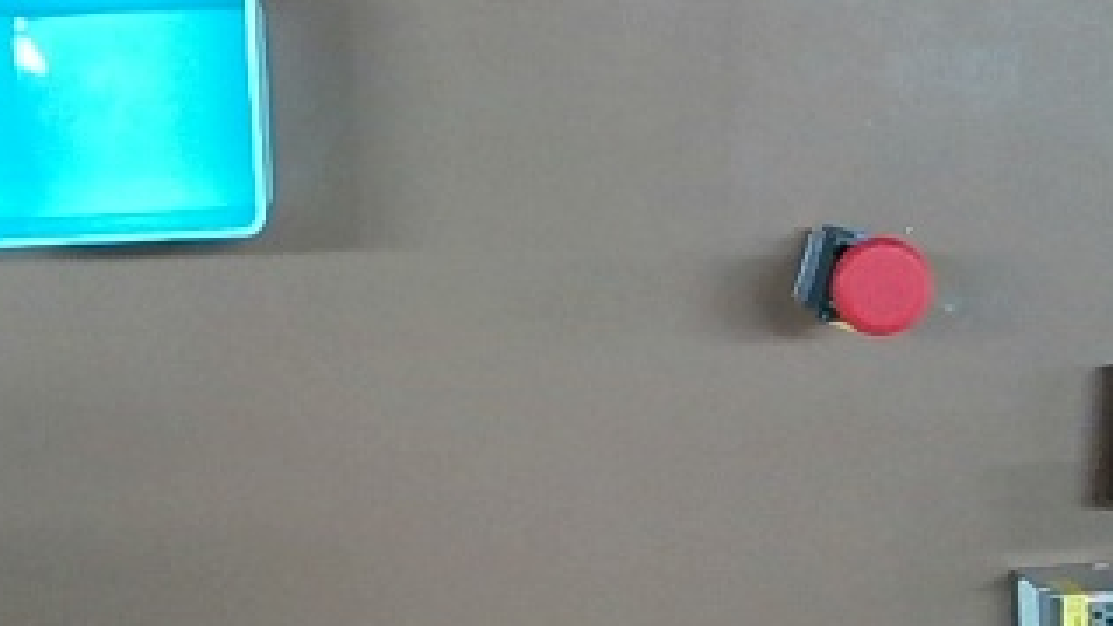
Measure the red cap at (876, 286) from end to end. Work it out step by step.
Real span ≈ 3.9 cm
Opposite edges: (831, 286), (929, 286)
Span in the image = 929 − 831 = 98 px
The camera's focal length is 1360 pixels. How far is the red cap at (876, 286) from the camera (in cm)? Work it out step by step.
Depth = focal length × real span ÷ span in the image = 1360 × 3.9 ÷ 98 = 54.1 cm
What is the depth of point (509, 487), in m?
0.608
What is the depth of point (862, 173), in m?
0.599
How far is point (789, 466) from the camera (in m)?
0.607
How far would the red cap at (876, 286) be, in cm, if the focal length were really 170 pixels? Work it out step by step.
Depth = focal length × real span ÷ span in the image = 170 × 3.9 ÷ 98 = 6.8 cm
